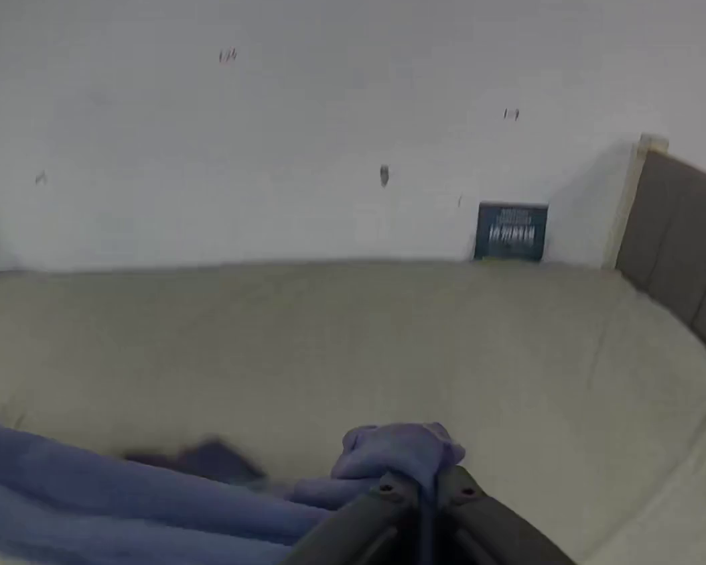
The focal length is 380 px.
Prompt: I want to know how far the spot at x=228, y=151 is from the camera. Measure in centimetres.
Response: 81.2 centimetres

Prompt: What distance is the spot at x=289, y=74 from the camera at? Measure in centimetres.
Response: 72.4 centimetres

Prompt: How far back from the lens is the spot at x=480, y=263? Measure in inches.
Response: 32.6 inches

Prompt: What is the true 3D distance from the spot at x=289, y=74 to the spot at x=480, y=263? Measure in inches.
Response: 23.2 inches

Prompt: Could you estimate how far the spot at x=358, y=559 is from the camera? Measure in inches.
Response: 2.4 inches

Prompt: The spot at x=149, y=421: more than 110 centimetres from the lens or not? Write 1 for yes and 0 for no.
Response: 0

